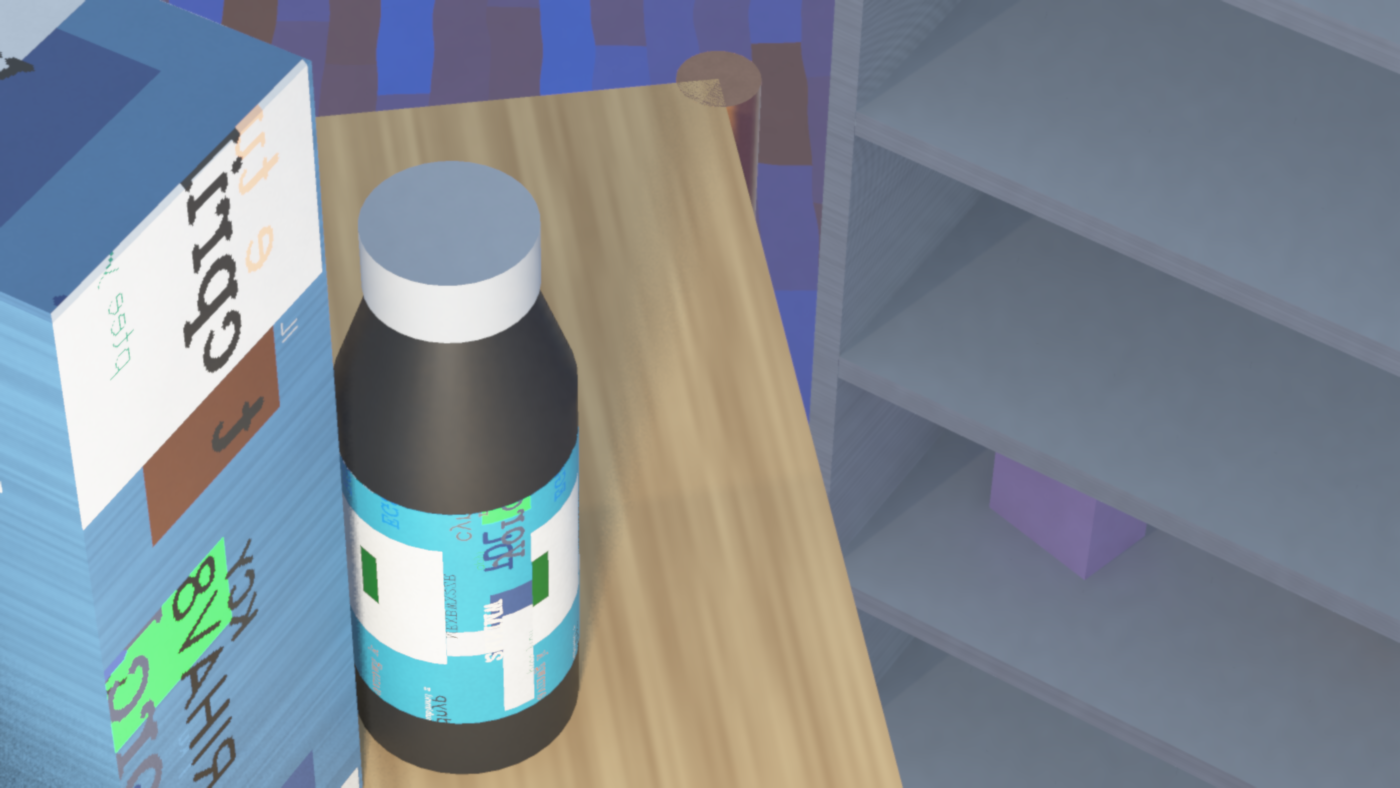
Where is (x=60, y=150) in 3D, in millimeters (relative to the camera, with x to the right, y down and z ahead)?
(-92, -35, 538)

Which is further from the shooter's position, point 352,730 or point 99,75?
point 352,730

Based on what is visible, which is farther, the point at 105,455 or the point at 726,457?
the point at 726,457

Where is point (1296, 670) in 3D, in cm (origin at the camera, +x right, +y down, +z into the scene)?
(32.6, 15.1, 203.7)

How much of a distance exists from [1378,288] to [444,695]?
45.26 inches

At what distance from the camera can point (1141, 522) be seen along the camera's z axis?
2090mm

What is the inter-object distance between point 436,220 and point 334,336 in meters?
0.153

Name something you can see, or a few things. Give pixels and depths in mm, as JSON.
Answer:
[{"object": "bottle", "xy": [459, 475], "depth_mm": 626}]

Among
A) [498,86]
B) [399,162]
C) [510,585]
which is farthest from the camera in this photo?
[498,86]

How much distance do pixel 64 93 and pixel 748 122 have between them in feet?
0.964

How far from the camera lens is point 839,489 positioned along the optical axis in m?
2.043

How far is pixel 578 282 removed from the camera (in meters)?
0.775

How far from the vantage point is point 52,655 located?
1.879 feet

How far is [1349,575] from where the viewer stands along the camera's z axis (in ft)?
6.092

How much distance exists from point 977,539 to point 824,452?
134 mm

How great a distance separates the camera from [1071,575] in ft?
6.830

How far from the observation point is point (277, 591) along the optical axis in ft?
2.013

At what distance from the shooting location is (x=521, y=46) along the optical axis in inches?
105.15
